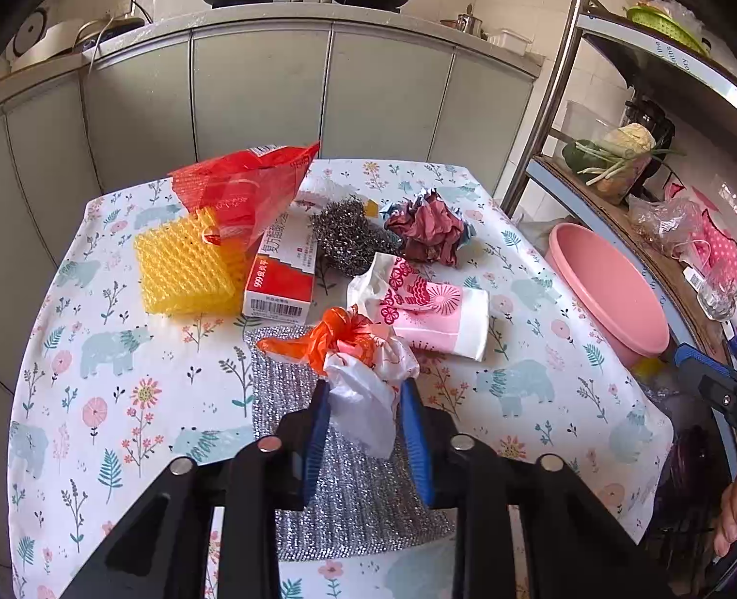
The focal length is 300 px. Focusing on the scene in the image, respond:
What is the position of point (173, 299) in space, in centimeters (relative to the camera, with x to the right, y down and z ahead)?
(-11.0, -0.1, 14.2)

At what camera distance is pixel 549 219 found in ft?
2.948

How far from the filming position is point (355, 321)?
129 mm

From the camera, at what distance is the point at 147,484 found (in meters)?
0.096

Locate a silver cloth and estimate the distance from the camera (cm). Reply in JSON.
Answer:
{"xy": [349, 498], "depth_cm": 11.0}

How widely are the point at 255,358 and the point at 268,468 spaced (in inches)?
3.72

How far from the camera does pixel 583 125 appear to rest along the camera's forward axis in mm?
387

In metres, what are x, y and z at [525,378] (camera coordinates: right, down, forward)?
(0.108, 0.053, 0.179)

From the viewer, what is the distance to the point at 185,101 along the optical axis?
0.585m

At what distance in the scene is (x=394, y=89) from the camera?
0.754 metres

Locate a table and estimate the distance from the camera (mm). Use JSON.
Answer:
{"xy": [126, 372], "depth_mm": 135}

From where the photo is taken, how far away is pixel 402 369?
0.119m

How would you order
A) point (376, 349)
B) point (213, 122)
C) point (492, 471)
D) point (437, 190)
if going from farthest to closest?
point (213, 122), point (437, 190), point (376, 349), point (492, 471)

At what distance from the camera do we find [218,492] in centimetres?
5.8

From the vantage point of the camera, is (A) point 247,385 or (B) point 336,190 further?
(B) point 336,190

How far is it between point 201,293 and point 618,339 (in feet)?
1.158

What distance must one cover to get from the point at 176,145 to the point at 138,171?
16.0cm

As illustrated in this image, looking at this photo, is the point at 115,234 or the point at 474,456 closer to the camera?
the point at 474,456

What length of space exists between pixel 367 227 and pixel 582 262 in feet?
1.218
